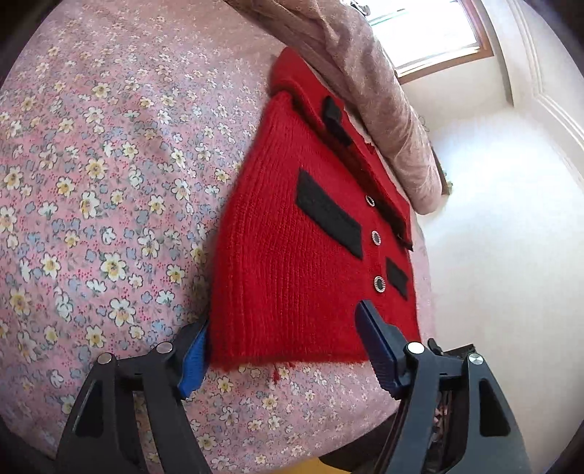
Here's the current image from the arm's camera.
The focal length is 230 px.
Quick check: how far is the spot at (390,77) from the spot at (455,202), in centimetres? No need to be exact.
189 cm
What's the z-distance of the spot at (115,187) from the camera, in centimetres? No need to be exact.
8 cm
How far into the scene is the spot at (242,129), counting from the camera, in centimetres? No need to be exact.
17 cm
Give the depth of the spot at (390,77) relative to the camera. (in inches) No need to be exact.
15 in
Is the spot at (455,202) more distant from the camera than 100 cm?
Yep
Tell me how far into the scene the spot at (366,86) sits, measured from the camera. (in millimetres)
400 mm
